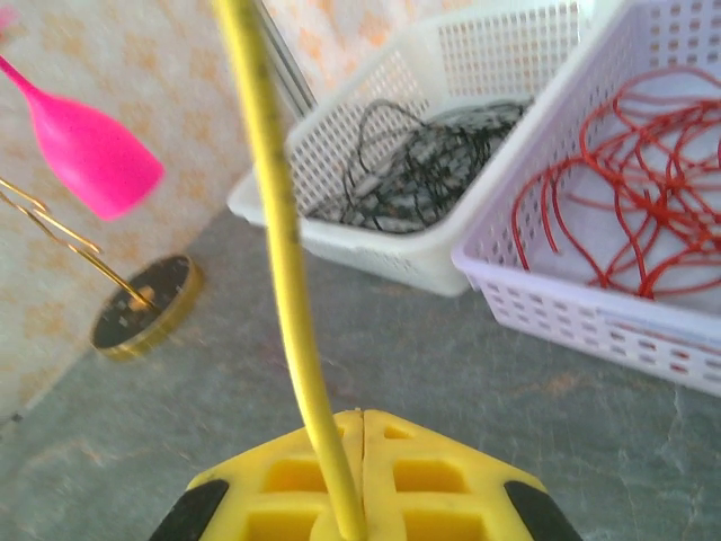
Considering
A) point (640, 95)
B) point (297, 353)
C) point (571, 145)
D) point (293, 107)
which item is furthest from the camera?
point (293, 107)

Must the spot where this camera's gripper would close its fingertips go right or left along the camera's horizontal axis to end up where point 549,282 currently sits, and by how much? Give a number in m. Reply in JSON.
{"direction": "right", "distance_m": 0.098}

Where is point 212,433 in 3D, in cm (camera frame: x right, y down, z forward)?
(-13.2, 14.4, 37.8)

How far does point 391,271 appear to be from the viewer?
36.9 cm

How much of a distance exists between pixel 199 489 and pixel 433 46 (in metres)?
0.574

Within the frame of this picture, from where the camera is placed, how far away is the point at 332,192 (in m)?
0.492

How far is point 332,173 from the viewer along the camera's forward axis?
0.491 meters

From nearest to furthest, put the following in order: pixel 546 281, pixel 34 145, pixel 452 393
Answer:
pixel 546 281 → pixel 452 393 → pixel 34 145

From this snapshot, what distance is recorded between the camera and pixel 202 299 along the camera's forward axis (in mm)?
528

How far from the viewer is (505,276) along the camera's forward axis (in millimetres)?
250

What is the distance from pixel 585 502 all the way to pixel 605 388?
0.068 meters

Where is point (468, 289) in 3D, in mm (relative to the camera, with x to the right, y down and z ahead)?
(84, 18, 361)

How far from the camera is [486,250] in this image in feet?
0.973

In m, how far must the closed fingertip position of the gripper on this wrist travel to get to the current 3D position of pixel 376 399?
0.246

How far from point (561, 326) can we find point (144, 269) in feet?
1.758

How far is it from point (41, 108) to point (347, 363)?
34.1 centimetres

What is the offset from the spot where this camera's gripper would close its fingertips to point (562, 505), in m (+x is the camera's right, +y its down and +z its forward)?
(0.106, 0.094, 0.142)

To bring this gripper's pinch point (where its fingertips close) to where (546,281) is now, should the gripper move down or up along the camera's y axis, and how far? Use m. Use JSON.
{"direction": "up", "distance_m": 0.027}

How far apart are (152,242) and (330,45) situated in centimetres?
41.7

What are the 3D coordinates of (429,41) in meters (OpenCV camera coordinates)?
(0.079, -0.276, 0.535)

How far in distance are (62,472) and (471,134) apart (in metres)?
0.537

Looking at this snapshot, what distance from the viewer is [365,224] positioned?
459 mm

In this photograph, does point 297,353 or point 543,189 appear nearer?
point 297,353

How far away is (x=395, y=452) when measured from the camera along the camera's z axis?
72mm

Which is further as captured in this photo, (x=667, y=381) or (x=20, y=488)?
(x=20, y=488)

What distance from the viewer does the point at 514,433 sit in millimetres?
271

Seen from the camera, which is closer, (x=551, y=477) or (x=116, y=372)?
(x=551, y=477)
